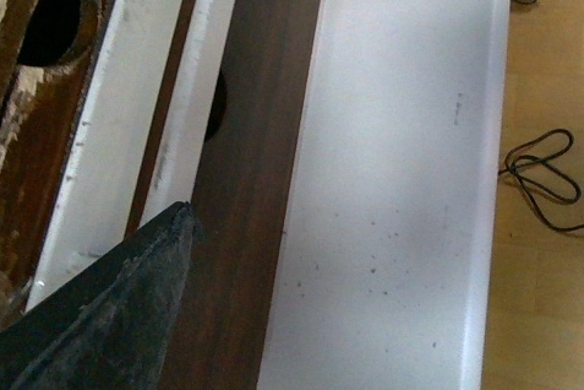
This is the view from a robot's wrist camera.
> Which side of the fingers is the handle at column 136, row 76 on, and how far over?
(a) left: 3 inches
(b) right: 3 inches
a
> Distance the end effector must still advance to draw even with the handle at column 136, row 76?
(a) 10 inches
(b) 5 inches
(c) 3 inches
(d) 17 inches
c
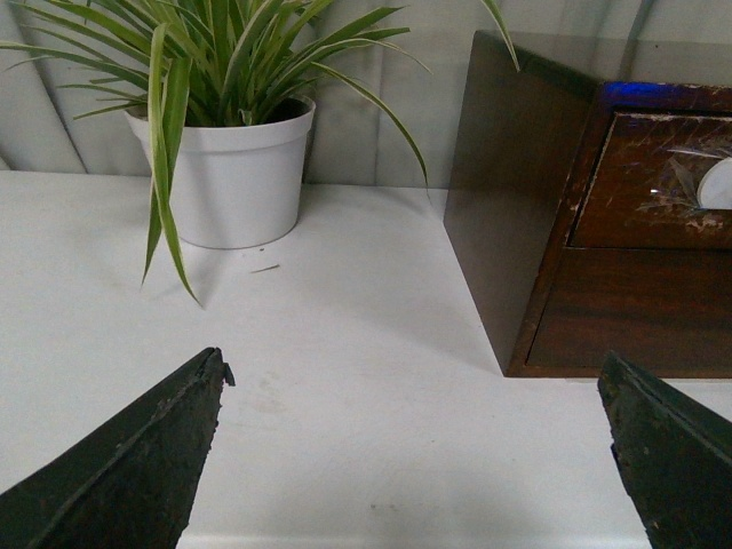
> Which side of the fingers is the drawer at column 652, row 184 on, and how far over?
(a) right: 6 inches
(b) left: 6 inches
a
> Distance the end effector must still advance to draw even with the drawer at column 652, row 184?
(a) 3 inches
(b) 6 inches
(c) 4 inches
b
